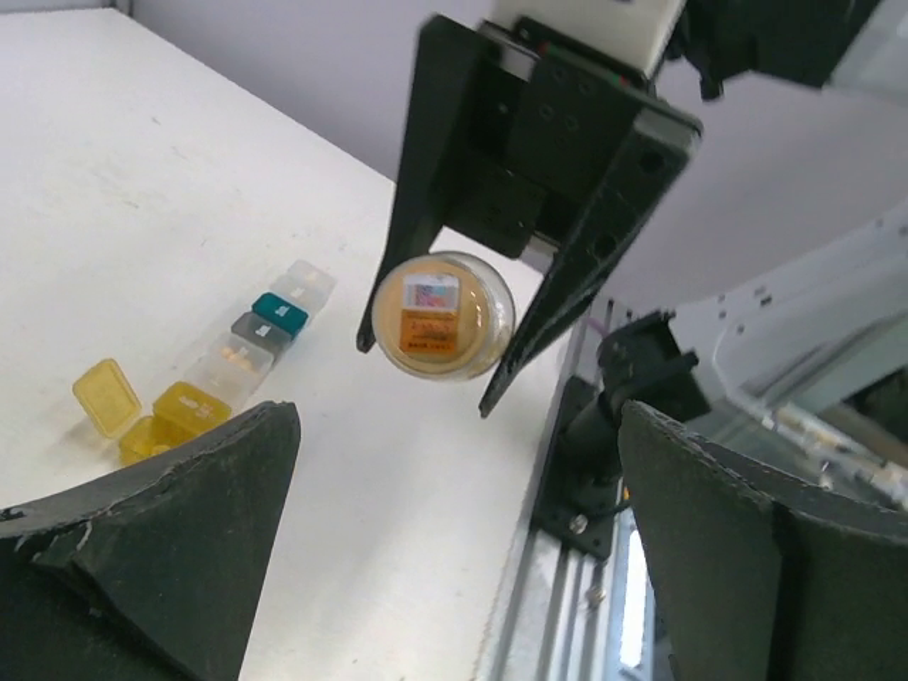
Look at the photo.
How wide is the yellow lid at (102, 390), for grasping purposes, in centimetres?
2.6 cm
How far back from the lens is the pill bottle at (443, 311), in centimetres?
17.6 cm
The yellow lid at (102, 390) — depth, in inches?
12.1 in
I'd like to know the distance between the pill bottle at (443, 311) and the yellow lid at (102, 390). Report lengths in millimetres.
236 mm
